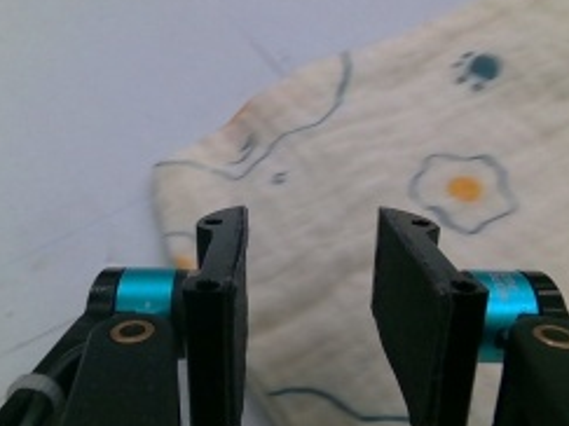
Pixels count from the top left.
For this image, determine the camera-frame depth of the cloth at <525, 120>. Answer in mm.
167 millimeters
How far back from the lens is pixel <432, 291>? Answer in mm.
76 millimeters
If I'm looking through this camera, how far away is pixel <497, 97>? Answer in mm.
173 millimeters
